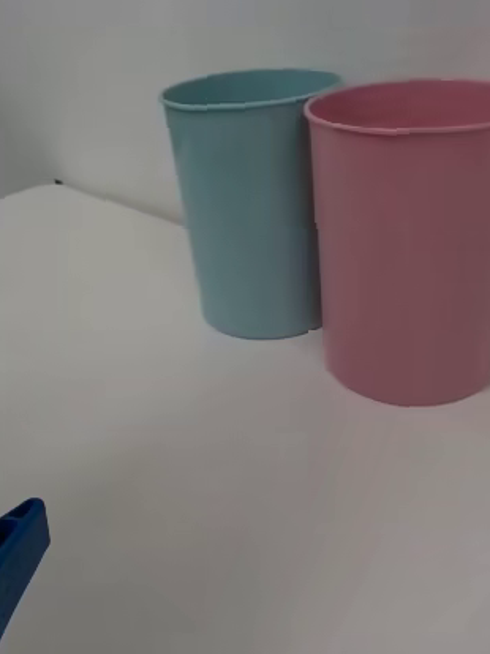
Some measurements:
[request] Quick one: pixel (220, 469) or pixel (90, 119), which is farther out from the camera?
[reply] Pixel (90, 119).
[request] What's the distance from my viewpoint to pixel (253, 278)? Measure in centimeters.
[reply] 56.9 cm.
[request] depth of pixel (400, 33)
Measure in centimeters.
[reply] 52.1 cm.
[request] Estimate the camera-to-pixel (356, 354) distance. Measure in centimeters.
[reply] 49.4 cm.
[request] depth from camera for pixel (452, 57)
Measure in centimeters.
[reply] 49.6 cm.
